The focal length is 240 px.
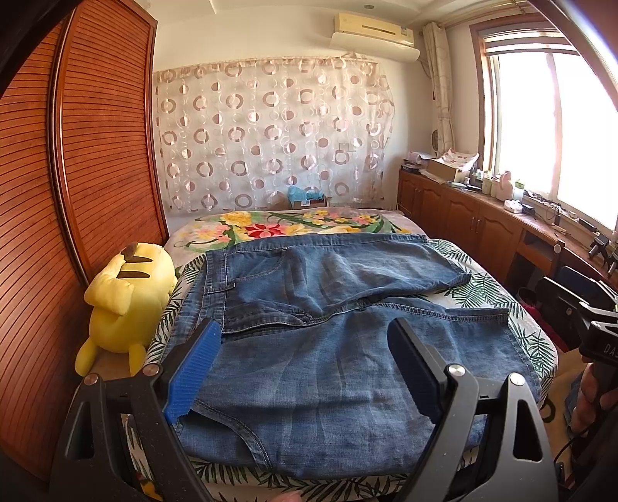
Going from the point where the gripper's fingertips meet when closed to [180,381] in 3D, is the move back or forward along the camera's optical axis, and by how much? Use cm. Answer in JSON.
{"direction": "back", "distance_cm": 6.3}

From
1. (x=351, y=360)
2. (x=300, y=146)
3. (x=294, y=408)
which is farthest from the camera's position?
(x=300, y=146)

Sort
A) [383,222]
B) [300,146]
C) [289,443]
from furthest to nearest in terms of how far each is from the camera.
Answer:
1. [300,146]
2. [383,222]
3. [289,443]

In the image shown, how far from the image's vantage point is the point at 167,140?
165.6cm

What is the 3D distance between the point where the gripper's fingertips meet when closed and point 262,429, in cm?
13.2

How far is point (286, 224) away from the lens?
1326 mm

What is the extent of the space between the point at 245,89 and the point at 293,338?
6.738ft

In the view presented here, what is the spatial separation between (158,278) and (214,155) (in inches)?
62.41

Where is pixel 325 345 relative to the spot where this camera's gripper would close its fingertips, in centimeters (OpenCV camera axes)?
(2.6, 6.3, 13.0)

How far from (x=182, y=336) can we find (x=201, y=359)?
250mm

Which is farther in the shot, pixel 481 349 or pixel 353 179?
pixel 353 179

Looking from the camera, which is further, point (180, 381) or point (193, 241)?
point (193, 241)

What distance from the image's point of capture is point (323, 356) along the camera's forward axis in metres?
0.249

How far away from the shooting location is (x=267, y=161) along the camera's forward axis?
75.95 inches

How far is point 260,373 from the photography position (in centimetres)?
22.4

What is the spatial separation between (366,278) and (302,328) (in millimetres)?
158

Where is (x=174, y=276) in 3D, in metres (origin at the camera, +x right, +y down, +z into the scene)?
(-0.423, 0.052, 0.704)

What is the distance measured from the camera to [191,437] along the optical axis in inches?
6.23

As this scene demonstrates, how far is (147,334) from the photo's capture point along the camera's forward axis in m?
0.495

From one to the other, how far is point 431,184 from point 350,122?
0.883 meters

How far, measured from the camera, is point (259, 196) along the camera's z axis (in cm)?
206.6

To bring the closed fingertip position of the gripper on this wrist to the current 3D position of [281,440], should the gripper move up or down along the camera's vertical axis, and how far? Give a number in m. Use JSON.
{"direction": "down", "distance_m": 0.122}

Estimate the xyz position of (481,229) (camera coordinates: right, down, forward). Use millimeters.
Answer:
(1165, -199, 1235)

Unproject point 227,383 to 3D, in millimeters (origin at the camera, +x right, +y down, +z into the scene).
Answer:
(-77, 125, 212)

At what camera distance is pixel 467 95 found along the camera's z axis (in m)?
1.308

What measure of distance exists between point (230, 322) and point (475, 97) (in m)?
2.297

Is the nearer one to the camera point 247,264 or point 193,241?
point 247,264
